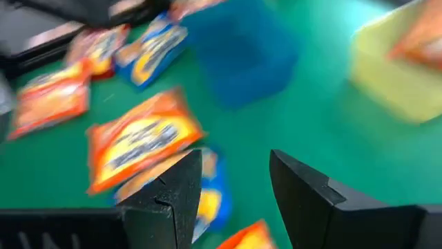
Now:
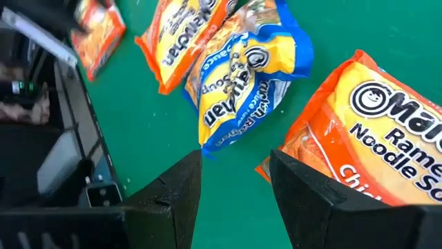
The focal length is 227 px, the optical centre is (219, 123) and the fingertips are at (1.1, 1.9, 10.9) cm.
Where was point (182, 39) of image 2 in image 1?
[133, 153]
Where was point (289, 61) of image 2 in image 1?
[212, 213]
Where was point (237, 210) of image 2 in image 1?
out of view
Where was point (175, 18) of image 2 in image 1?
[136, 134]
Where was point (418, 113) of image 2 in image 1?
out of view
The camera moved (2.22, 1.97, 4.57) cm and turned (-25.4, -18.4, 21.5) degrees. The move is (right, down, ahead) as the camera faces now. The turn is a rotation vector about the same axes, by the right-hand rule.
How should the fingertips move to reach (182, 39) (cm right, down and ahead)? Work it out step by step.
Match in image 1: (133, 153)
Lens distortion: small
Corrected for the turn = (133, 153) rotated by (25.4, 18.4, -21.5) degrees = (206, 68)
Disparity in y = 68 - 39 = 29 px
Pixels from centre = 68 - 123 = -55 px
Depth = (focal length * move down - pixels from centre * move ahead) / disparity = (227 * 1.97 - (-55) * 4.57) / 29 = (447.19 - (-251.35)) / 29 = 698.54 / 29 = 24.1 cm
Right of the camera = (x - centre x) * depth / focal length = (182 - 219) * 24.1 / 227 = -3.9 cm
Down from the camera = (y - centre y) * depth / focal length = (39 - 123) * 24.1 / 227 = -8.9 cm
Offset = (right, down, depth) - fingertips = (-3.9, -8.9, 24.1) - (1.1, 1.9, 10.9) = (-5.0, -10.8, 13.2) cm
Between the fingers? no
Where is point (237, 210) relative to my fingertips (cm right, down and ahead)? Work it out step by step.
Match in image 1: out of view, so can't triangulate
Depth by eye ≈ 22.5 cm
Right of the camera = (x - centre x) * depth / focal length = (237 - 219) * 22.5 / 227 = 1.8 cm
Down from the camera = (y - centre y) * depth / focal length = (210 - 123) * 22.5 / 227 = 8.6 cm
Offset = (right, down, depth) - fingertips = (1.8, 8.6, 22.5) - (1.1, 1.9, 10.9) = (0.7, 6.7, 11.6) cm
Between the fingers? no
